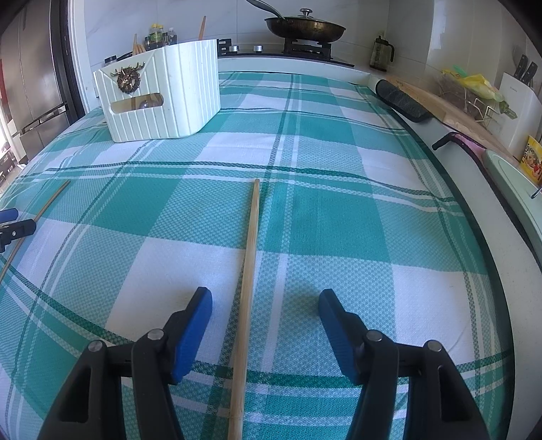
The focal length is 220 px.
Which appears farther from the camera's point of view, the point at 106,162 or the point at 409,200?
the point at 106,162

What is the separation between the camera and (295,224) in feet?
0.520

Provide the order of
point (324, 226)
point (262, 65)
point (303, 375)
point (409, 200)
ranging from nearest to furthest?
point (303, 375)
point (324, 226)
point (409, 200)
point (262, 65)

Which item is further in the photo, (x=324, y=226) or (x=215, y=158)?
(x=215, y=158)

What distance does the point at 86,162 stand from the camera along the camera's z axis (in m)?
0.228

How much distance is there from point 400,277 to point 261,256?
9.8 centimetres

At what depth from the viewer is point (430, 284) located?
124 mm

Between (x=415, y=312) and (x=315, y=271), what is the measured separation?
0.250ft

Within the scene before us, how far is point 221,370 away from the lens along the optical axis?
0.091 meters

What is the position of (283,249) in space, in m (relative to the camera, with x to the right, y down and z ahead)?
(0.009, 0.020, 0.144)

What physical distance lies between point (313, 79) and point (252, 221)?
554 mm

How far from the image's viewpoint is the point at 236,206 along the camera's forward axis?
17.0cm

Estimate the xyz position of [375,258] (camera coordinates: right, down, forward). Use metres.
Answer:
(0.074, 0.026, 0.139)

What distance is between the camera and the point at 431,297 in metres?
0.117

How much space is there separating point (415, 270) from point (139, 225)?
0.703ft

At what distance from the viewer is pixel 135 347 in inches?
2.28

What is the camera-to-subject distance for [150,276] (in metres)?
0.124

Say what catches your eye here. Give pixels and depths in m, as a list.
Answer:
- bamboo chopstick [247, 272]: 0.129 m
